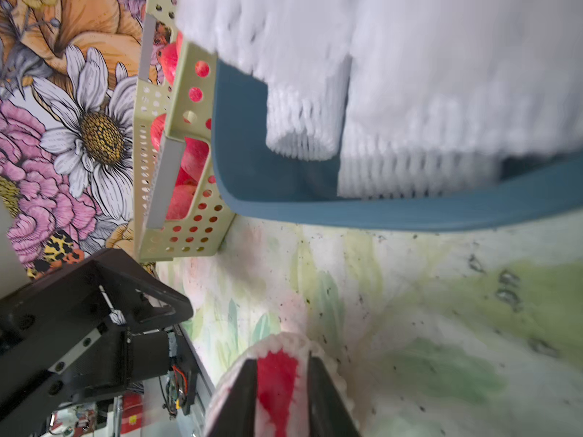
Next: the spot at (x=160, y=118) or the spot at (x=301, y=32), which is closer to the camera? The spot at (x=301, y=32).
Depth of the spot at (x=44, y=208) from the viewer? 0.490 m.
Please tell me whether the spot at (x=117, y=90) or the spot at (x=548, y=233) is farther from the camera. The spot at (x=117, y=90).
